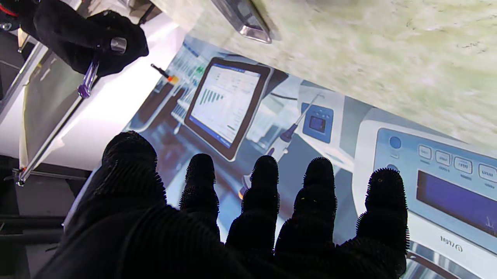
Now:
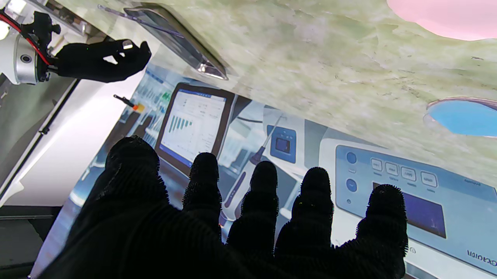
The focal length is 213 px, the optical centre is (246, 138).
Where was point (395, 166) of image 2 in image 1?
[448, 155]
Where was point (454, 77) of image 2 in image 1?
out of view
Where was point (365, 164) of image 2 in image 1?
[411, 150]
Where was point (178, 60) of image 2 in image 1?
[219, 25]
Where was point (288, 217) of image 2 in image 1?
hidden
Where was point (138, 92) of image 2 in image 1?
[174, 64]
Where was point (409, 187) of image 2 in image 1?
[463, 179]
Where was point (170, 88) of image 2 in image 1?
[204, 62]
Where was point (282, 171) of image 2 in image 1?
[314, 150]
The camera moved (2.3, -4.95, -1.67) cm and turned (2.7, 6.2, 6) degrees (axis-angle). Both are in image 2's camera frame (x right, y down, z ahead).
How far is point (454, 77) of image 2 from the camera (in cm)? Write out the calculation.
In image 1: out of view, so can't triangulate
Depth ≈ 17.4 cm
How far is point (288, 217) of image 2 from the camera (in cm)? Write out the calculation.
In image 1: hidden, so can't triangulate
Depth ≈ 56.9 cm
